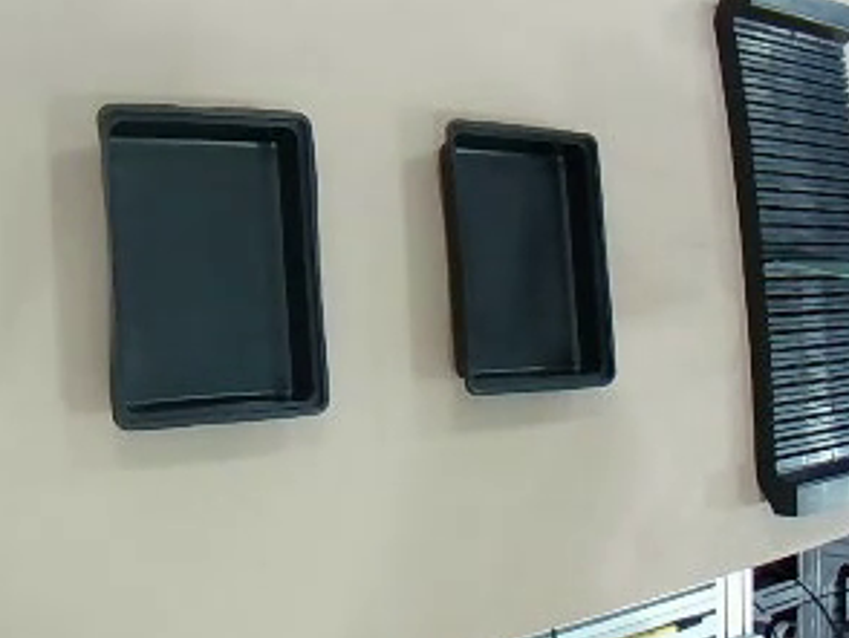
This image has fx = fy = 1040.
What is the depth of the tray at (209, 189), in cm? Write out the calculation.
Actual span ≈ 12.8 cm
Edge pixels: (111, 267), (316, 259)
Span in the image = sqrt((316 - 111)^2 + (267 - 259)^2) = 205 px
Depth = focal length * actual span / span in the image = 1040 * 12.8 / 205 = 64.9 cm
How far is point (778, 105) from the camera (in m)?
0.836
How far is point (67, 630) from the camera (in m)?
0.612
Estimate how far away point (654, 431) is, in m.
0.813
